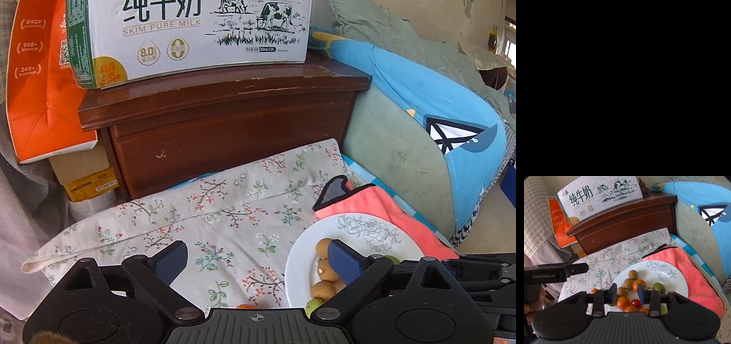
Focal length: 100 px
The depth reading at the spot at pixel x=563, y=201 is 30.6 centimeters.
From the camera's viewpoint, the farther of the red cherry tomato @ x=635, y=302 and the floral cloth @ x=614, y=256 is the floral cloth.
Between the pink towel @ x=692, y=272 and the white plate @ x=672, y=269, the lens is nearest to the pink towel.
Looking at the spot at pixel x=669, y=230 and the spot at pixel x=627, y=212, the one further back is the spot at pixel x=669, y=230.
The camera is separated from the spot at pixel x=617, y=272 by 32.7 centimeters.
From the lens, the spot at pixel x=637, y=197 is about 33.8 centimeters away.
